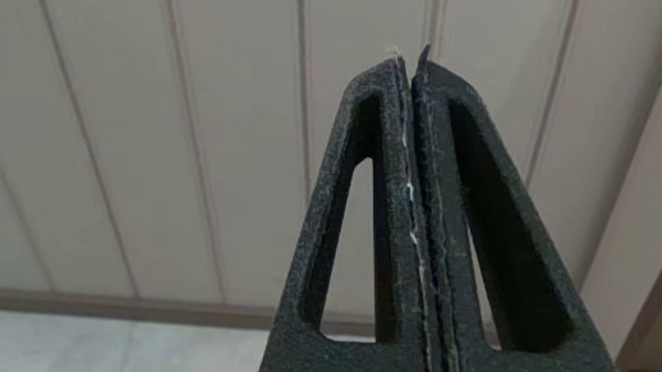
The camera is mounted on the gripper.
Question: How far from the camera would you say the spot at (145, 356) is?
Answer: Approx. 114.8 centimetres.

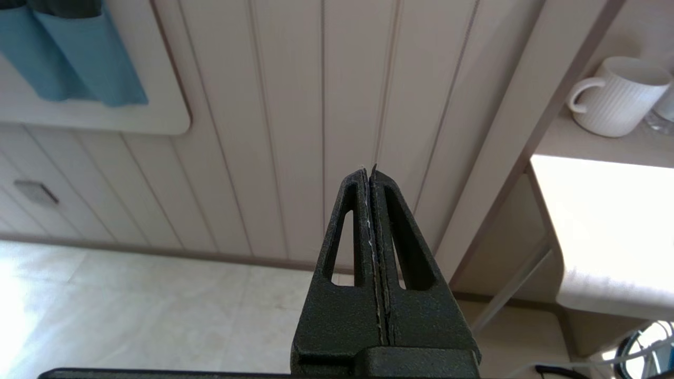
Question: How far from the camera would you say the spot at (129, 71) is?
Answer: Approx. 64.9 centimetres.

